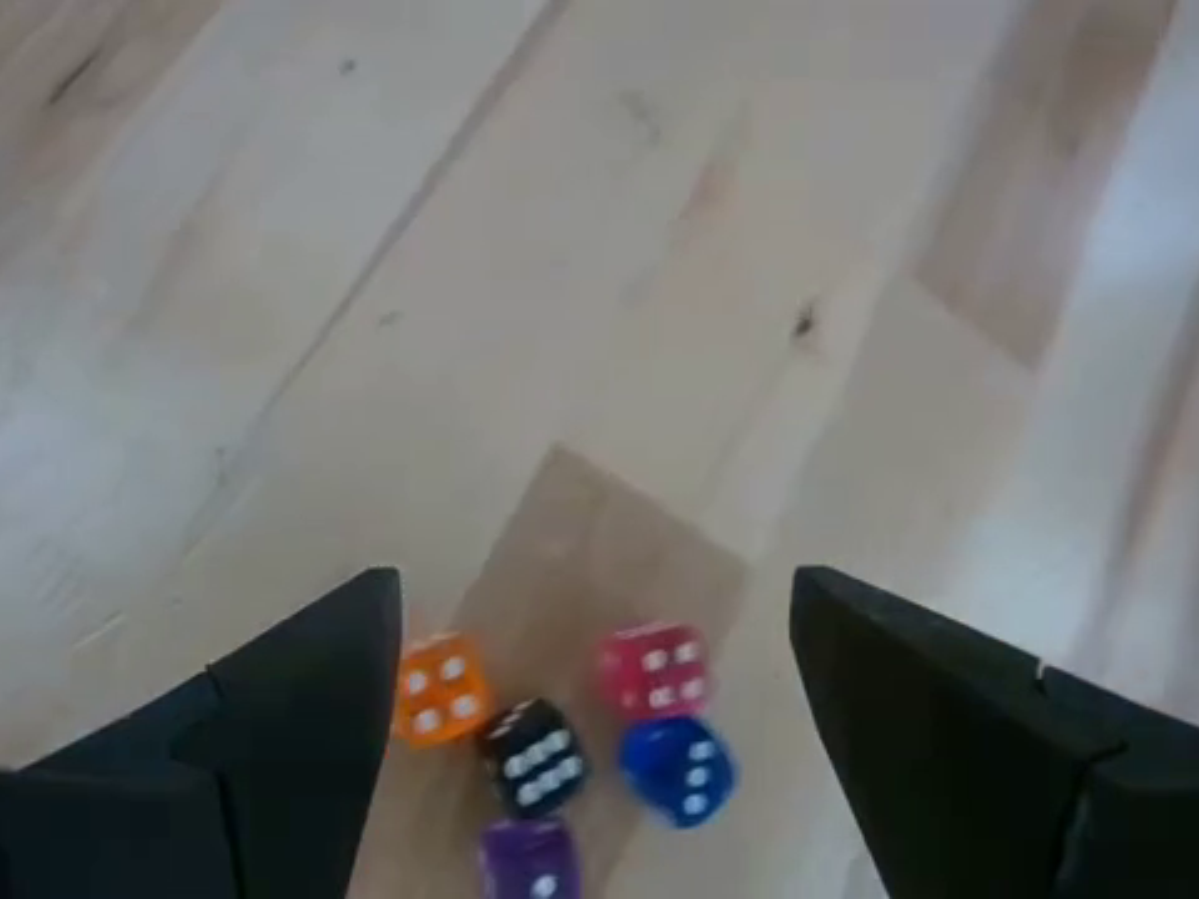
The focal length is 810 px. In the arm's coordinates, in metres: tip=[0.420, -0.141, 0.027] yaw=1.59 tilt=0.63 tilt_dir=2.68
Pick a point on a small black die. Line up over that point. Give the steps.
Small black die: pixel (533, 750)
Going straight down, the gripper lands at: (536, 603)
Error right in the image ≈ -0.004 m
Error up in the image ≈ -0.022 m
Image right, in the arm's axes = (cos(yaw), sin(yaw)) = (cos(1.59), sin(1.59)) = (-0.019, 1.000)
Image up, in the arm's axes = (-sin(yaw), cos(yaw)) = (-1.000, -0.019)
Move = error right * image right + error up * image up = -0.004 * (-0.019, 1.000) + (-0.022) * (-1.000, -0.019) = (0.022, -0.004) m
Target = tip + move = (0.420, -0.141) + (0.022, -0.004) = (0.442, -0.145) m
Length of the move = sqrt(0.022^2 + (-0.004)^2) = 0.022 m
Already lined up (within 0.02 m)? 0.022 >= 0.02, so no
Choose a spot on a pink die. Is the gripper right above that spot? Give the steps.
Pink die: pixel (655, 653)
Going straight down, the gripper lands at: (536, 603)
Error right in the image ≈ 0.016 m
Error up in the image ≈ -0.008 m
Image right, in the arm's axes = (cos(yaw), sin(yaw)) = (cos(1.59), sin(1.59)) = (-0.019, 1.000)
Image up, in the arm's axes = (-sin(yaw), cos(yaw)) = (-1.000, -0.019)
Move = error right * image right + error up * image up = 0.016 * (-0.019, 1.000) + (-0.008) * (-1.000, -0.019) = (0.008, 0.016) m
Target = tip + move = (0.420, -0.141) + (0.008, 0.016) = (0.428, -0.125) m
Length of the move = sqrt(0.008^2 + 0.016^2) = 0.018 m
Lined up (within 0.02 m)? 0.018 < 0.02, so yes
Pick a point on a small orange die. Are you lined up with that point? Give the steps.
Small orange die: pixel (443, 690)
Going straight down, the gripper lands at: (536, 603)
Error right in the image ≈ -0.019 m
Error up in the image ≈ -0.013 m
Image right, in the arm's axes = (cos(yaw), sin(yaw)) = (cos(1.59), sin(1.59)) = (-0.019, 1.000)
Image up, in the arm's axes = (-sin(yaw), cos(yaw)) = (-1.000, -0.019)
Move = error right * image right + error up * image up = -0.019 * (-0.019, 1.000) + (-0.013) * (-1.000, -0.019) = (0.013, -0.019) m
Target = tip + move = (0.420, -0.141) + (0.013, -0.019) = (0.433, -0.160) m
Length of the move = sqrt(0.013^2 + (-0.019)^2) = 0.023 m
Lined up (within 0.02 m)? 0.023 >= 0.02, so no
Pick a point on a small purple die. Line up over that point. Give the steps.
Small purple die: pixel (525, 847)
Going straight down, the gripper lands at: (536, 603)
Error right in the image ≈ -0.005 m
Error up in the image ≈ -0.037 m
Image right, in the arm's axes = (cos(yaw), sin(yaw)) = (cos(1.59), sin(1.59)) = (-0.019, 1.000)
Image up, in the arm's axes = (-sin(yaw), cos(yaw)) = (-1.000, -0.019)
Move = error right * image right + error up * image up = -0.005 * (-0.019, 1.000) + (-0.037) * (-1.000, -0.019) = (0.037, -0.004) m
Target = tip + move = (0.420, -0.141) + (0.037, -0.004) = (0.457, -0.145) m
Length of the move = sqrt(0.037^2 + (-0.004)^2) = 0.037 m
Already lined up (within 0.02 m)? 0.037 >= 0.02, so no
